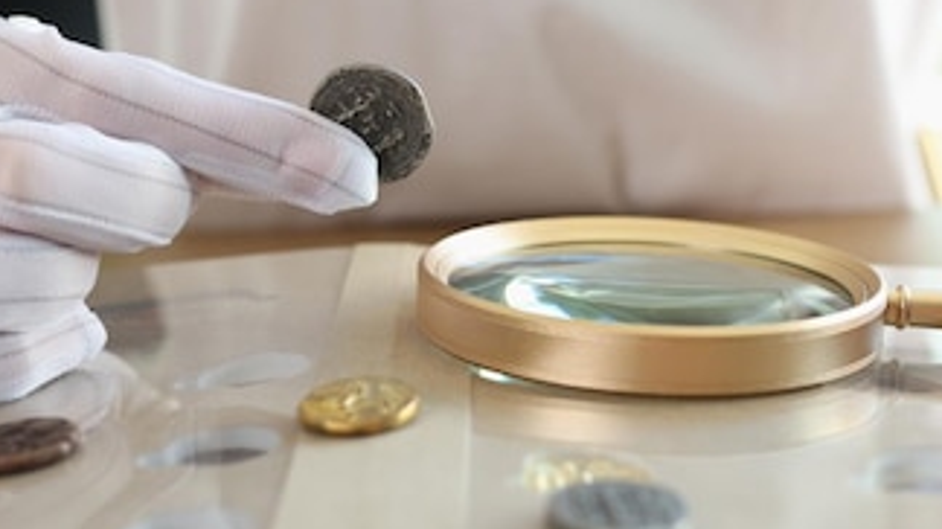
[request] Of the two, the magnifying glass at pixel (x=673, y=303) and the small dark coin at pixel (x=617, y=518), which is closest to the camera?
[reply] the small dark coin
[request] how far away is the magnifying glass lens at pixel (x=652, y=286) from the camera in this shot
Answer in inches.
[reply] about 20.8 in
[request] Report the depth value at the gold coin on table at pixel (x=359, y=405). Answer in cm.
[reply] about 47.6 cm
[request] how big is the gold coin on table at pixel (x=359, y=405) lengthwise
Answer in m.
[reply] about 0.021 m
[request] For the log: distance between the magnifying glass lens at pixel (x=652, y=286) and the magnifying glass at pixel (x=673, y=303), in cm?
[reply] about 1.3 cm
